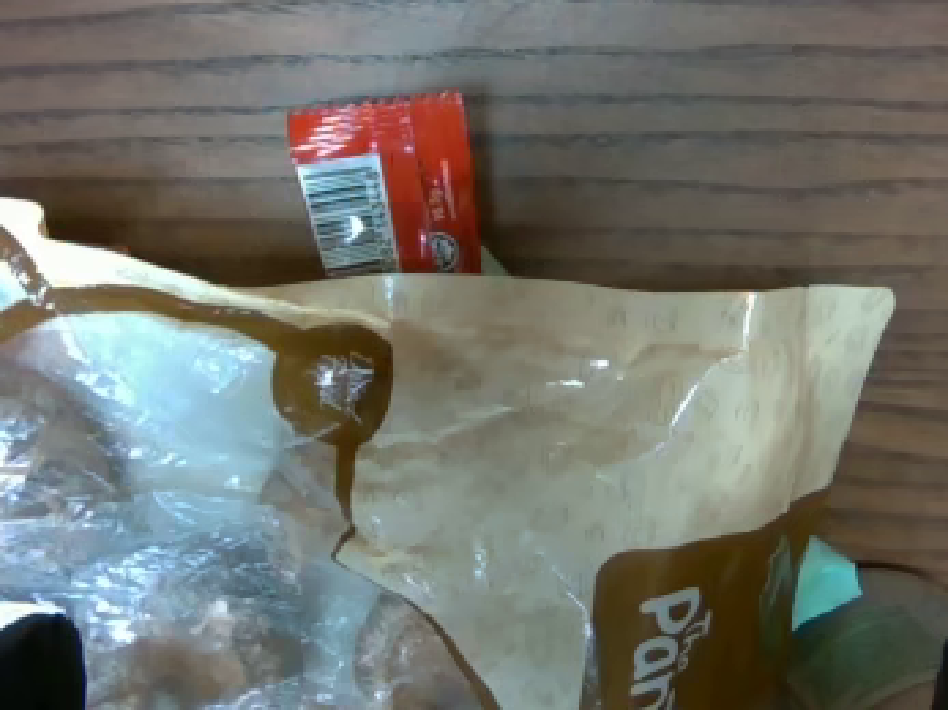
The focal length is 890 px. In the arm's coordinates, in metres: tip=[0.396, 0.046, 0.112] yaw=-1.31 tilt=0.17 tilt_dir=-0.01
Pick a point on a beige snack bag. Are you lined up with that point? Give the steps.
Beige snack bag: pixel (405, 509)
Spot straight below the gripper: (503, 468)
Gap right in the image ≈ -0.017 m
Gap up in the image ≈ -0.010 m
Image right, in the arm's axes = (cos(yaw), sin(yaw)) = (cos(-1.31), sin(-1.31)) = (0.258, -0.966)
Image up, in the arm's axes = (-sin(yaw), cos(yaw)) = (0.966, 0.258)
Move = gap right × image right + gap up × image up = -0.017 × (0.258, -0.966) + (-0.010) × (0.966, 0.258) = (-0.014, 0.014) m
New position = tip + move = (0.396, 0.046) + (-0.014, 0.014) = (0.382, 0.060) m
Distance to move = √((-0.014)² + 0.014²) = 0.01980 m
Lined up (within 0.02 m)? 0.01980 < 0.02, so yes
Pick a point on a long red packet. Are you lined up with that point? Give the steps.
Long red packet: pixel (381, 151)
Spot straight below the gripper: (503, 468)
Gap right in the image ≈ -0.022 m
Gap up in the image ≈ 0.049 m
Image right, in the arm's axes = (cos(yaw), sin(yaw)) = (cos(-1.31), sin(-1.31)) = (0.258, -0.966)
Image up, in the arm's axes = (-sin(yaw), cos(yaw)) = (0.966, 0.258)
Move = gap right × image right + gap up × image up = -0.022 × (0.258, -0.966) + 0.049 × (0.966, 0.258) = (0.042, 0.034) m
New position = tip + move = (0.396, 0.046) + (0.042, 0.034) = (0.438, 0.080) m
Distance to move = √(0.042² + 0.034²) = 0.054 m
Lined up (within 0.02 m)? 0.054 ≥ 0.02, so no
